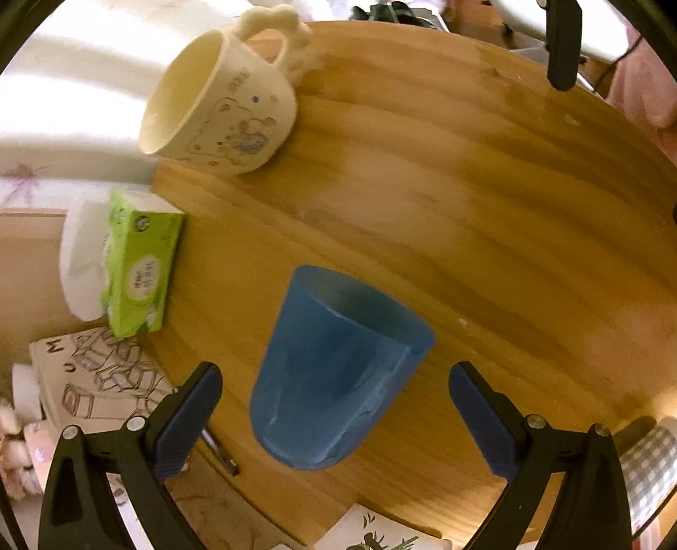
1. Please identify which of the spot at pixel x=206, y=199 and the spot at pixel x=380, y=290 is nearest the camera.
The spot at pixel x=380, y=290
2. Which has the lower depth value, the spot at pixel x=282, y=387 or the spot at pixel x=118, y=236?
The spot at pixel x=282, y=387
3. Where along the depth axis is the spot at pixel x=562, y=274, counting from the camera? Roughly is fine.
0.11 meters
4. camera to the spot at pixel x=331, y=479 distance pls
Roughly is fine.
0.17 meters
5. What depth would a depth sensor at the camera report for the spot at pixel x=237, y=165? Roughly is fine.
0.17 meters
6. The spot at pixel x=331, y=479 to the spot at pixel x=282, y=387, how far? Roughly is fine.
0.12 meters
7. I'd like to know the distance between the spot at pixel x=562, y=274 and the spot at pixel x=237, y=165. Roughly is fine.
0.21 meters
